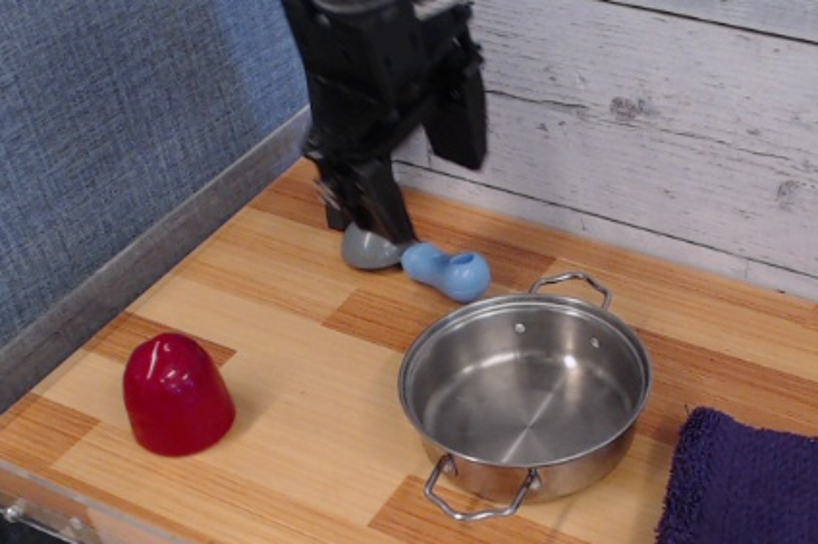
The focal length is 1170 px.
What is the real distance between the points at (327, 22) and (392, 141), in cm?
5.6
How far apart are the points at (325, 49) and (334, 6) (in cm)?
3.5
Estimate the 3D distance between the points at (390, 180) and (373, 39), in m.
0.058
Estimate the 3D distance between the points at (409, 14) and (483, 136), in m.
0.079
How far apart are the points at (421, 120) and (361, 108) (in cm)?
3.7
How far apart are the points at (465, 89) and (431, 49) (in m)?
0.024
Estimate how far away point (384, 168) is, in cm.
47.0
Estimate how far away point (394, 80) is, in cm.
45.8
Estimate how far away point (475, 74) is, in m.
0.495
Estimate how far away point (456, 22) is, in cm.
48.7
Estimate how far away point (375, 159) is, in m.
0.466
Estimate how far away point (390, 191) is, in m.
0.479
